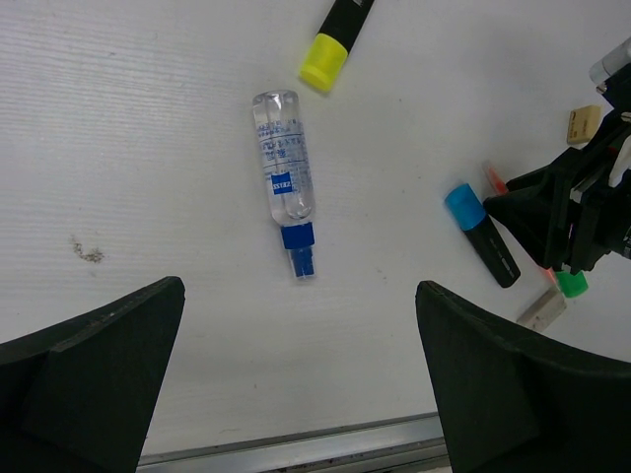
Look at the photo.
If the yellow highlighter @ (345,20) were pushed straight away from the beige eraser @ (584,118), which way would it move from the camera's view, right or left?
Left.

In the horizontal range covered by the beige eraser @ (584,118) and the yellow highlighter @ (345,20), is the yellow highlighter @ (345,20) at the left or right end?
Left.

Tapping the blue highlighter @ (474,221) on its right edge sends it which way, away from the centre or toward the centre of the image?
Toward the centre.

